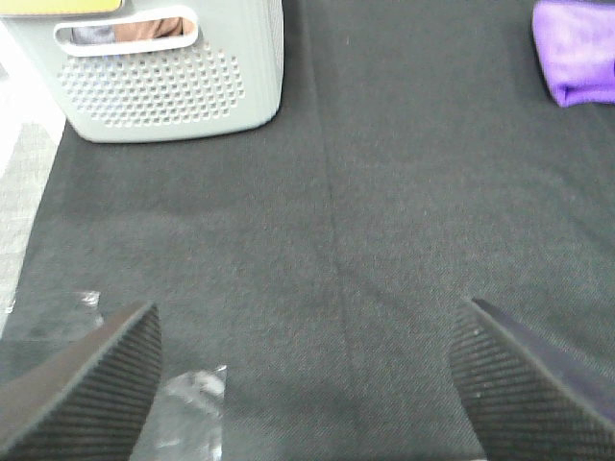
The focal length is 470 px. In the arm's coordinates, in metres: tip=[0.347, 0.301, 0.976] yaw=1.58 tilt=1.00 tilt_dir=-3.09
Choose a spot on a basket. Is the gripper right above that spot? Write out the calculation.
Basket: at (168, 72)
Where the gripper would land: (318, 451)
Error right in the image ≈ -0.103 m
Error up in the image ≈ 0.235 m
Image right, in the arm's axes = (cos(yaw), sin(yaw)) = (cos(1.58), sin(1.58)) = (-0.009, 1.000)
Image up, in the arm's axes = (-sin(yaw), cos(yaw)) = (-1.000, -0.009)
Move = error right × image right + error up × image up = -0.103 × (-0.009, 1.000) + 0.235 × (-1.000, -0.009) = (-0.234, -0.105) m
Target = tip + move = (0.347, 0.301) + (-0.234, -0.105) = (0.113, 0.196) m
Distance to move = √((-0.234)² + (-0.105)²) = 0.256 m
Lined up (within 0.02 m)? 0.256 ≥ 0.02, so no
